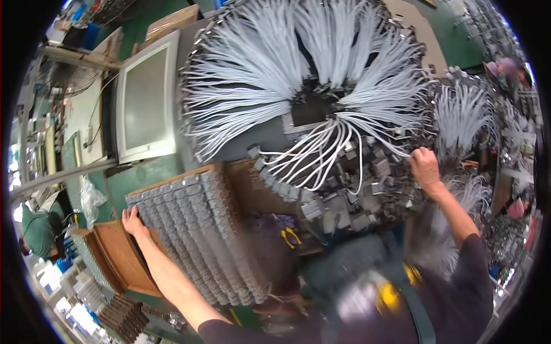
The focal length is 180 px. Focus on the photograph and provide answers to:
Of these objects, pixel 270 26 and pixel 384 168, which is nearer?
pixel 270 26

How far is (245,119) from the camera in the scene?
488 millimetres

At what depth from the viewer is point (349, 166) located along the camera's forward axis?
53.9 cm

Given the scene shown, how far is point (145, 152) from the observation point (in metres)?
0.562

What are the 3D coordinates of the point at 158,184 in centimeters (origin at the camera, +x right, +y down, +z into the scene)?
(-37.1, 4.3, 44.8)

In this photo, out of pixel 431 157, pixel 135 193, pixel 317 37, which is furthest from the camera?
pixel 135 193

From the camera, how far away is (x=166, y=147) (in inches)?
21.83

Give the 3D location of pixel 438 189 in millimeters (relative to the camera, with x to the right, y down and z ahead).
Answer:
(399, 48, 308)

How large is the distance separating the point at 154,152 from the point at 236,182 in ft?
1.201

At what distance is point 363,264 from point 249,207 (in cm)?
38.8

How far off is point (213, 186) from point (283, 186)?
0.606 ft

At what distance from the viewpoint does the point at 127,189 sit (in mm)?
571

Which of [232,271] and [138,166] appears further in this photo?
[138,166]

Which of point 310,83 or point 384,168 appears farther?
point 310,83

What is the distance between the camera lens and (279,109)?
50.0 cm

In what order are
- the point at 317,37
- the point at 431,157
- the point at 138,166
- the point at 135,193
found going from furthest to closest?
the point at 138,166, the point at 135,193, the point at 317,37, the point at 431,157

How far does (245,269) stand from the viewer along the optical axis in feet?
1.540

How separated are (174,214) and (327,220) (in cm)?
46.0

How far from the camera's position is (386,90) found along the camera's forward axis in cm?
40.6

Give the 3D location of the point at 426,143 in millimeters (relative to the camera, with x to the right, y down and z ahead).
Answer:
(562, -101, 499)

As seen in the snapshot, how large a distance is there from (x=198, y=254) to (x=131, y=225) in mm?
248

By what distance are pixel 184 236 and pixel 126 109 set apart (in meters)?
0.678

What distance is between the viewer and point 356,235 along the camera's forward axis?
0.555 metres
